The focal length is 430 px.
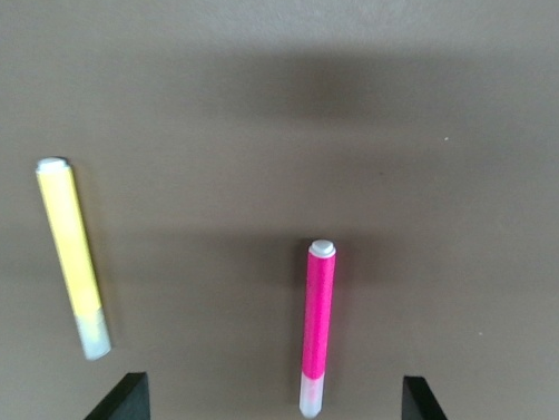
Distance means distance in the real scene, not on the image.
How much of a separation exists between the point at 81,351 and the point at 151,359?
0.160 feet

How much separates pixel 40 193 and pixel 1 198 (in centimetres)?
2.5

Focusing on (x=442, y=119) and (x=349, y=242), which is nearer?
(x=442, y=119)

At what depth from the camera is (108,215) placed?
26.1 cm

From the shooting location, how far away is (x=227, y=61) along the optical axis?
0.222 m

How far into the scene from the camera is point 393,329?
275mm

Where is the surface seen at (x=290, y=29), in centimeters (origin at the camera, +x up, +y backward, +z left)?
(8.8, -21.4, -0.5)

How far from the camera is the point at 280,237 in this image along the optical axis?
0.257 metres

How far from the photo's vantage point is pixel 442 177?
0.770 feet

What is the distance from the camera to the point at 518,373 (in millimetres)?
281

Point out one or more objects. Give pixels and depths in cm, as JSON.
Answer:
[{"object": "yellow pen", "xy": [72, 253], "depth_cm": 26.4}, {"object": "magenta pen", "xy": [316, 320], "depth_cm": 26.3}]

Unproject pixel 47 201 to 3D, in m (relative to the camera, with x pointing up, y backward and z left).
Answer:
(0.005, -0.251, 0.130)

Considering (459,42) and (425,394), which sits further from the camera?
(459,42)

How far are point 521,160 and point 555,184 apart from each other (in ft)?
0.083

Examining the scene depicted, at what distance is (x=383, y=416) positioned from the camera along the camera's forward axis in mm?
305

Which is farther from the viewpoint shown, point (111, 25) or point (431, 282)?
point (431, 282)

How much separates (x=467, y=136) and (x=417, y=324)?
124 mm

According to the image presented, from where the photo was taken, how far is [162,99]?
0.763ft
